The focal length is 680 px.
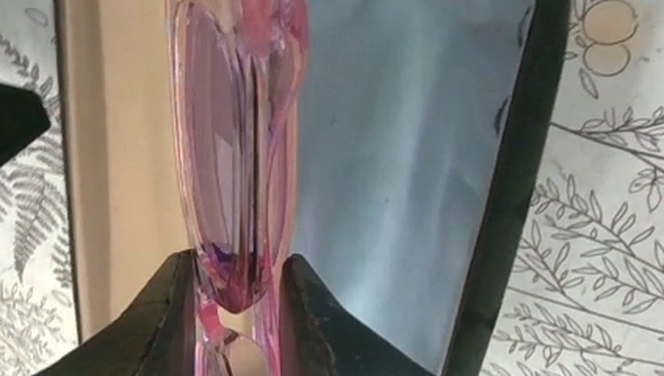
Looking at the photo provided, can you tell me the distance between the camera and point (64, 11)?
0.477 ft

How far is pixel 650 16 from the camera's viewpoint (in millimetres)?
145

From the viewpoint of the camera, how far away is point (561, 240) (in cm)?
17.3

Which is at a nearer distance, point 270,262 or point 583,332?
point 270,262

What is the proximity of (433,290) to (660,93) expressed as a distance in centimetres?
6.3

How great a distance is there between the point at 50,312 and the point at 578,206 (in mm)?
194

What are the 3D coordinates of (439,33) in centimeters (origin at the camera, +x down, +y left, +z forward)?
(-2.9, -1.9, 12.9)

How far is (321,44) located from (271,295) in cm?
5.0

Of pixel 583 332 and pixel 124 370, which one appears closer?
pixel 124 370

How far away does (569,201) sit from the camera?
167mm

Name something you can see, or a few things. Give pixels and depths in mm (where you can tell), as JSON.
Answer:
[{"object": "pink sunglasses", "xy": [238, 115]}, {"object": "light blue cloth", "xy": [387, 115], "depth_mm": 135}]

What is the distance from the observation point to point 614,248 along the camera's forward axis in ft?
0.555

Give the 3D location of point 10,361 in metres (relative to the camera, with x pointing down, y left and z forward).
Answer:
(0.076, 0.140, 0.279)

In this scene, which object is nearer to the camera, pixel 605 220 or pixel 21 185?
pixel 605 220

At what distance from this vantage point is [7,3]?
196mm

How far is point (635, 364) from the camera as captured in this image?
18.0 centimetres

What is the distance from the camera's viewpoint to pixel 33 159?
22.1 centimetres

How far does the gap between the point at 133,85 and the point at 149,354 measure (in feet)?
0.272
